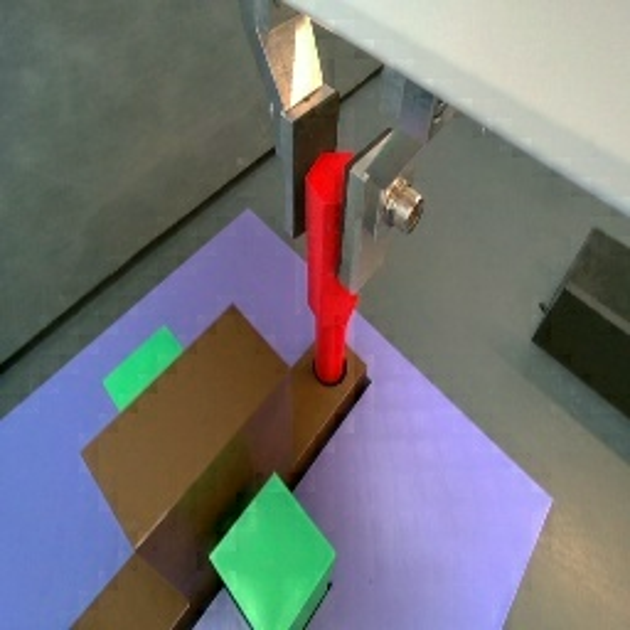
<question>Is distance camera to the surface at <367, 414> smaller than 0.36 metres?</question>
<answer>Yes.</answer>
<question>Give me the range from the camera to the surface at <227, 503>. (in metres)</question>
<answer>0.138 metres.</answer>
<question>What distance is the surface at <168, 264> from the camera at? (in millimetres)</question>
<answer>326 millimetres.</answer>
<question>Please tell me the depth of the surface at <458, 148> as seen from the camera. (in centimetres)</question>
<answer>41.2 centimetres.</answer>
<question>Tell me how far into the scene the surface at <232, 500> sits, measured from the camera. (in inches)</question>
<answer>5.5 inches.</answer>
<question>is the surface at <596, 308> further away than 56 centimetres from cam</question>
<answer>No.</answer>
